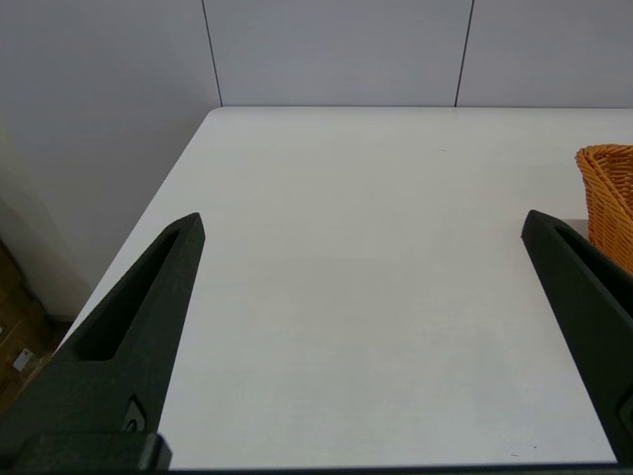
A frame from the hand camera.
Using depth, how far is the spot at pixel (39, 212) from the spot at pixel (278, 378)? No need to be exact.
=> approx 83 centimetres
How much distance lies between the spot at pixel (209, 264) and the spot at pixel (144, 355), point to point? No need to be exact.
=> Roughly 35 centimetres in a straight line.
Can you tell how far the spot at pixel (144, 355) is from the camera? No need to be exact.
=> The camera is 8 centimetres from the spot at pixel (144, 355).
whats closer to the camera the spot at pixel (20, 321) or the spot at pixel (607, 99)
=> The spot at pixel (607, 99).
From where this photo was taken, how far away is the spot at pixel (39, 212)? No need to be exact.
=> About 92 centimetres from the camera.
